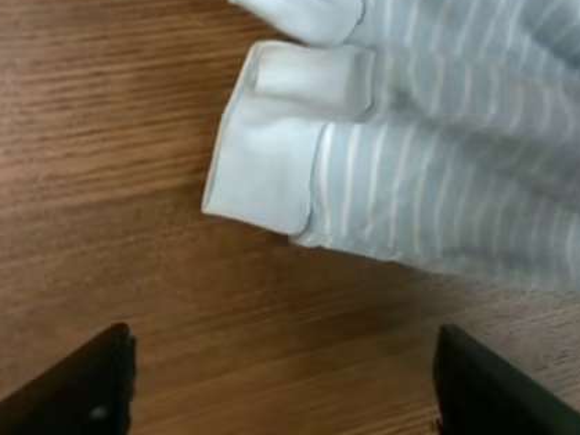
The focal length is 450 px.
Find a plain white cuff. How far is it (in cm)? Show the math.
Location: (305, 86)
Endpoints: (265, 227), (313, 49)
Size in the image = √((313 − 265)² + (227 − 49)²) = 184 px
Physical size ≈ 6.0 cm
Depth = focal length × physical size / size in the image = 450 × 6.0 / 184 = 14.7 cm
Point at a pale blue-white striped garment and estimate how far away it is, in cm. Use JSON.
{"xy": [517, 160], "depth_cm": 17.4}
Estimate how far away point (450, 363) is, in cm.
8.6
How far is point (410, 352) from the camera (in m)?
0.19
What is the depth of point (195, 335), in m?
0.17
